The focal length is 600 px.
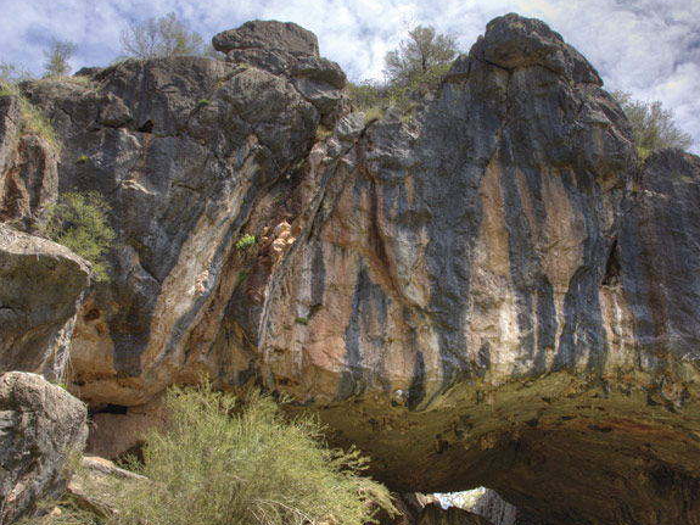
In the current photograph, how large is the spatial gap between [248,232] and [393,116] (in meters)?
3.58

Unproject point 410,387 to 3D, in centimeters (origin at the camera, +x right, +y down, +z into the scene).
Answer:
(111, 228, 1088)

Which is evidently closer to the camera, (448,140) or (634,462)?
(448,140)

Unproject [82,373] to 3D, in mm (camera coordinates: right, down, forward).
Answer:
(-4615, 1912, 10516)

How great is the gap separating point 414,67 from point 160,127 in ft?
24.0

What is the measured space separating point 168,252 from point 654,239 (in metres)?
9.19

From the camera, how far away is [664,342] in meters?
11.1

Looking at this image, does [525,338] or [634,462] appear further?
[634,462]

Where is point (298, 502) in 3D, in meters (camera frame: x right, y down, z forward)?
(-0.75, 3.52, 8.83)

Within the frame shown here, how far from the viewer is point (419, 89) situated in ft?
41.8

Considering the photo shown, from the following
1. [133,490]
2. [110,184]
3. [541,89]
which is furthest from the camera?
[541,89]

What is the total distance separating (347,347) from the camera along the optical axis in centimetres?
1075

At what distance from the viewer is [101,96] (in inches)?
435

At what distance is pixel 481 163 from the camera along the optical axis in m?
11.7

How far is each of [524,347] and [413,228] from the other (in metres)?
2.99

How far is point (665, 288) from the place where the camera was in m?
11.4

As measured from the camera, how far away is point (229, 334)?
1114cm

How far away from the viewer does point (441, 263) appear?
1104 centimetres

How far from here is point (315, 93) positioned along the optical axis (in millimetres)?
12137

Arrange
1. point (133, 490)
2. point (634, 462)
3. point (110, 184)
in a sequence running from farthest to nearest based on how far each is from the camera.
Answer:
point (634, 462), point (110, 184), point (133, 490)

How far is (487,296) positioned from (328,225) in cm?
323

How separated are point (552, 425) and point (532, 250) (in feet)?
16.3

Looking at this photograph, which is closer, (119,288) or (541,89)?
(119,288)
